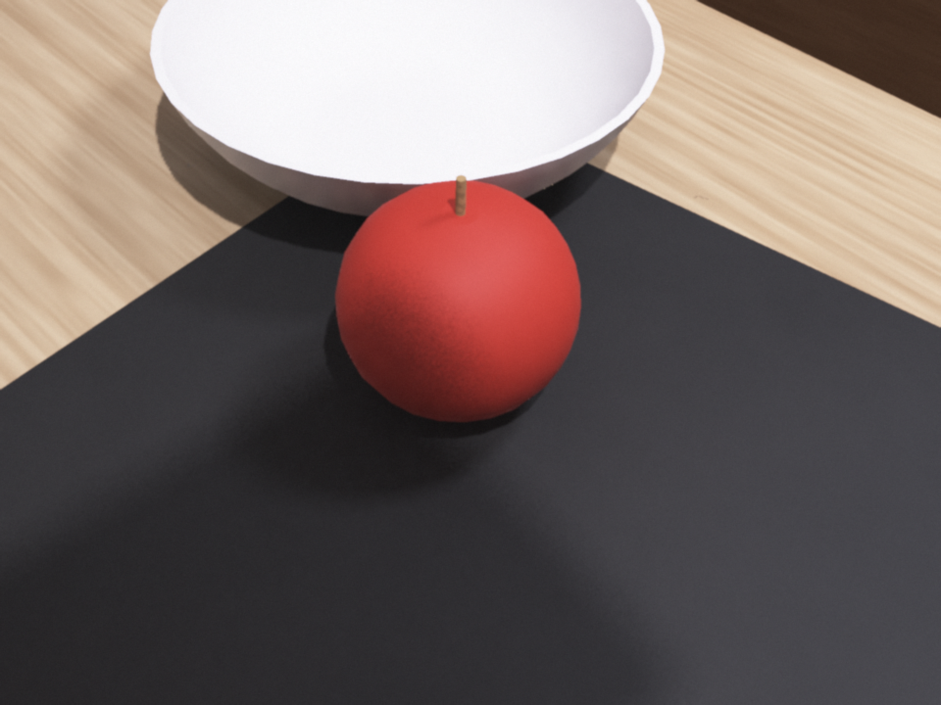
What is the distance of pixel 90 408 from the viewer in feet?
0.973

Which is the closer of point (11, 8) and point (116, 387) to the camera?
point (116, 387)

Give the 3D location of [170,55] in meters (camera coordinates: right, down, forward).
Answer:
(-0.092, -0.092, 0.348)

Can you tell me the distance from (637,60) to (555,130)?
35 mm

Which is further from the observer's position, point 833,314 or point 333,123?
point 333,123

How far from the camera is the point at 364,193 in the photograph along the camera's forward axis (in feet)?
0.999

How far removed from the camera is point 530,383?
0.892 feet

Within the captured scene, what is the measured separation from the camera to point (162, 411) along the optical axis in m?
0.297

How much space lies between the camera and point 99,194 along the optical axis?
360mm

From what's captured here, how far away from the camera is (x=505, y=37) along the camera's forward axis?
1.334 ft

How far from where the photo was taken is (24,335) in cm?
31.5

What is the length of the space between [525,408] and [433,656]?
0.251ft

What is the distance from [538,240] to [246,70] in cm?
16.3

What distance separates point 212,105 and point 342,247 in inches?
2.56

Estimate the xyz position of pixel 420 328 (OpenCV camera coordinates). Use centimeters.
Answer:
(-1.1, -0.5, 25.9)

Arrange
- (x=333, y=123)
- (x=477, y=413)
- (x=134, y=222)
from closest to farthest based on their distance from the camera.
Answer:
(x=477, y=413) → (x=134, y=222) → (x=333, y=123)

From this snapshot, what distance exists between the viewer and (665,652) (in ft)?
0.823
